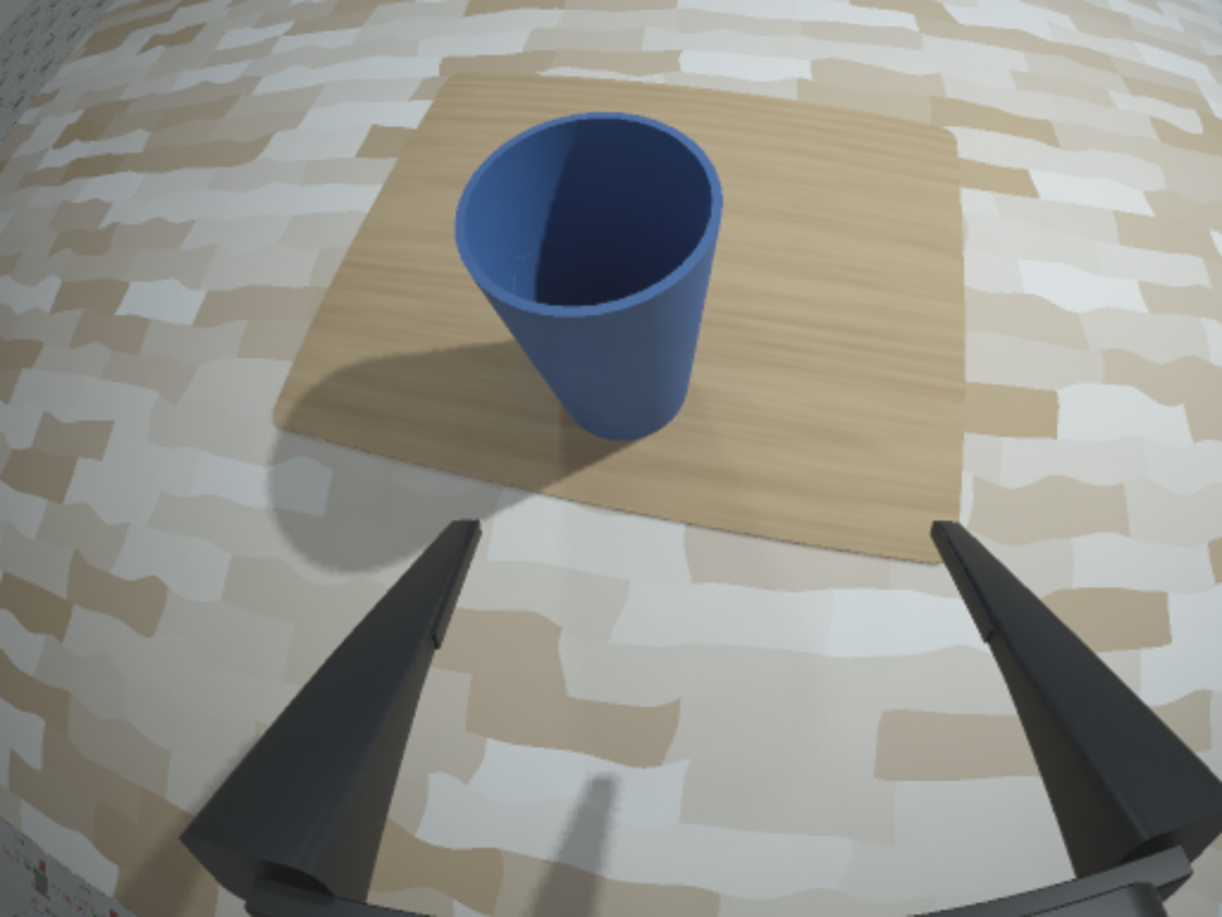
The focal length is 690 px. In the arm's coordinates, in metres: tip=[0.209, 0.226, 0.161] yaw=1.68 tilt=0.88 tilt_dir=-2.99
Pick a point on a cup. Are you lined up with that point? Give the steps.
Cup: at (595, 244)
Where the gripper would land if it went straight down: (706, 607)
Gap right in the image ≈ -0.040 m
Gap up in the image ≈ 0.122 m
Image right, in the arm's axes = (cos(yaw), sin(yaw)) = (cos(1.68), sin(1.68)) = (-0.109, 0.994)
Image up, in the arm's axes = (-sin(yaw), cos(yaw)) = (-0.994, -0.109)
Move = gap right * image right + gap up * image up = -0.040 * (-0.109, 0.994) + 0.122 * (-0.994, -0.109) = (-0.117, -0.053) m
Target = tip + move = (0.209, 0.226) + (-0.117, -0.053) = (0.092, 0.173) m
Distance to move = sqrt((-0.117)^2 + (-0.053)^2) = 0.128 m
Lined up (within 0.02 m)? 0.128 >= 0.02, so no
